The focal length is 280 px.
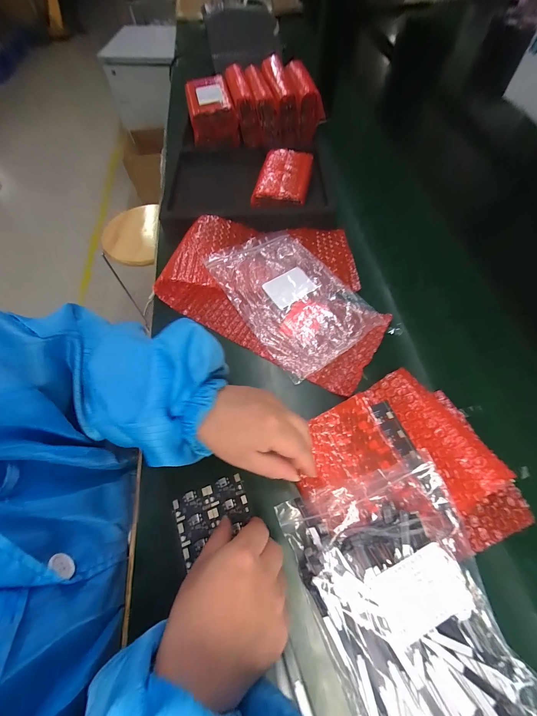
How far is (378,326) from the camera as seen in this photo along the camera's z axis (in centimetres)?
37.6

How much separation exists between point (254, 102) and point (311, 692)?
814mm

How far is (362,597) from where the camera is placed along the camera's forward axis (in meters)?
0.234

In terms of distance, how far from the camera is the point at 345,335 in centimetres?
36.8

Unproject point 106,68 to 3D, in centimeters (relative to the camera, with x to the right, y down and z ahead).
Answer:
(-96.1, -171.8, 164.0)

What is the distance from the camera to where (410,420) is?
12.01 inches

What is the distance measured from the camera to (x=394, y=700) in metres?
0.212

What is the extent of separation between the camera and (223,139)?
0.578m

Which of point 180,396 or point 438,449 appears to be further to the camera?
point 438,449

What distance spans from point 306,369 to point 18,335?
277 mm

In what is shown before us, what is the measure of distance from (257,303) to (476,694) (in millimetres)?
427

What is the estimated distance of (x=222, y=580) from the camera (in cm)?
18.7

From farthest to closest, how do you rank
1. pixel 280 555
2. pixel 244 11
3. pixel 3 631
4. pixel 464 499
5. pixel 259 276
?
pixel 244 11, pixel 259 276, pixel 464 499, pixel 280 555, pixel 3 631

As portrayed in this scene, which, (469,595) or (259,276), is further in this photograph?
(259,276)

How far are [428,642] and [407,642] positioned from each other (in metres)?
0.017

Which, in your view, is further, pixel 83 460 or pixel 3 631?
pixel 83 460

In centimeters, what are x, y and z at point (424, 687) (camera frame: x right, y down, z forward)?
(12.0, 25.4, 21.3)

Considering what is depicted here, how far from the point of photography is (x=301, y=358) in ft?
1.178

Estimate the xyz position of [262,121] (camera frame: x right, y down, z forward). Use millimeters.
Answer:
(-11, -482, 562)

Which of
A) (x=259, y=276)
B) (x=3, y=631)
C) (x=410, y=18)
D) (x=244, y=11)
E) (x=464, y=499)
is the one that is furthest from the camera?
(x=410, y=18)

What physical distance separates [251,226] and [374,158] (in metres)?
1.045

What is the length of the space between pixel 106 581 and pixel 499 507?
36.7 centimetres

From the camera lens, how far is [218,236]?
44.4 cm
